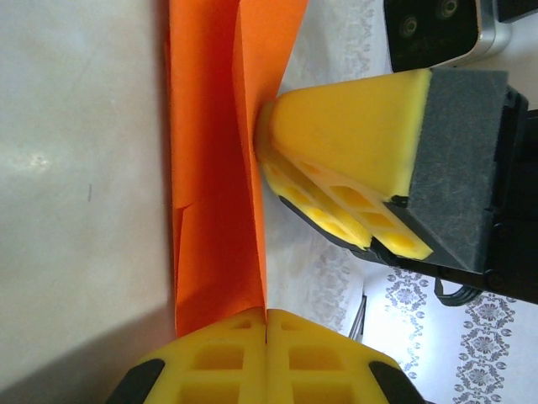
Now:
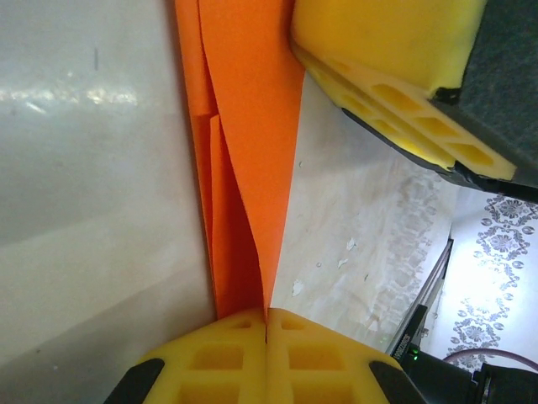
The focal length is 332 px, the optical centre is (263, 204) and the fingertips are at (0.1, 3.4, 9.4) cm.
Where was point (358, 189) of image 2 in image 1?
[287, 265]
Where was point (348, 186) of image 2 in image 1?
[278, 264]
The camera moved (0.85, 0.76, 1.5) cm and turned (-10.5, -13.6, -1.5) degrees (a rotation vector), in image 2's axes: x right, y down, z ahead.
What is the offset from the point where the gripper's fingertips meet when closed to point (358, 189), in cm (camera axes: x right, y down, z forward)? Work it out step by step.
Same point in image 1: (287, 265)
Lens distortion: small
Corrected for the turn = (287, 265) rotated by (10.5, 13.6, 1.5) degrees = (367, 206)
Parallax in y = 206 - 189 = 17 px
Pixels from centre = 206 - 204 = 2 px
Depth = (focal length × move down - pixels from centre × move ahead) / parallax = (332 × 0.76 - 2 × 1.5) / 17 = (252.32 - 3) / 17 = 249.32 / 17 = 14.7 cm
Right of the camera = (x - centre x) × depth / focal length = (358 - 263) × 14.7 / 332 = 4.2 cm
Down from the camera = (y - centre y) × depth / focal length = (189 - 204) × 14.7 / 332 = -0.7 cm
From the fingertips = (right, down, depth) - fingertips = (4.2, -0.7, 14.7) - (0.1, 3.4, 9.4) = (4.1, -4.1, 5.3) cm
Is that point where the fingertips would close? no
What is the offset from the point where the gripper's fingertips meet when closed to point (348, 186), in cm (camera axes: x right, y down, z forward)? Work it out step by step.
Same point in image 1: (278, 264)
Lens distortion: small
Corrected for the turn = (278, 264) rotated by (10.5, 13.6, 1.5) degrees = (358, 205)
Parallax in y = 205 - 186 = 19 px
Pixels from centre = 205 - 204 = 1 px
Depth = (focal length × move down - pixels from centre × move ahead) / parallax = (332 × 0.76 - 1 × 1.5) / 19 = (252.32 - 1.5) / 19 = 250.82 / 19 = 13.2 cm
Right of the camera = (x - centre x) × depth / focal length = (348 - 263) × 13.2 / 332 = 3.4 cm
Down from the camera = (y - centre y) × depth / focal length = (186 - 204) × 13.2 / 332 = -0.7 cm
From the fingertips = (right, down, depth) - fingertips = (3.4, -0.7, 13.2) - (0.1, 3.4, 9.4) = (3.3, -4.1, 3.8) cm
Is that point where the fingertips would close? no
